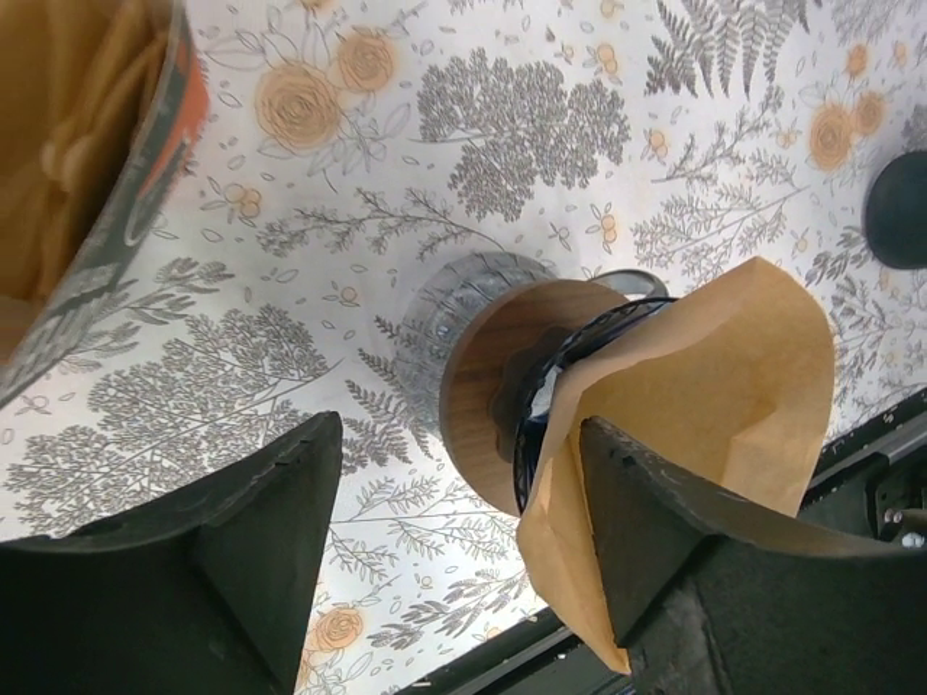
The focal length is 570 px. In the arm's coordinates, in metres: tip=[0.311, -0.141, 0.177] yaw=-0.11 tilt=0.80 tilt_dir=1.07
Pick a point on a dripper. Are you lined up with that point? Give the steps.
Dripper: at (485, 362)
Spot straight below the gripper: (347, 347)
Error right in the image ≈ 0.032 m
Error up in the image ≈ 0.007 m, after correcting for the viewing angle (in raw pixels, the point is below the landing spot)
Image right, in the arm's axes = (cos(yaw), sin(yaw)) = (cos(-0.11), sin(-0.11)) = (0.994, -0.110)
Image up, in the arm's axes = (-sin(yaw), cos(yaw)) = (0.110, 0.994)
Move = error right * image right + error up * image up = 0.032 * (0.994, -0.110) + 0.007 * (0.110, 0.994) = (0.033, 0.003) m
Goal = tip + move = (0.311, -0.141) + (0.033, 0.003) = (0.344, -0.138) m
Distance to move = sqrt(0.033^2 + 0.003^2) = 0.033 m
Lined up (within 0.02 m)? 0.033 >= 0.02, so no
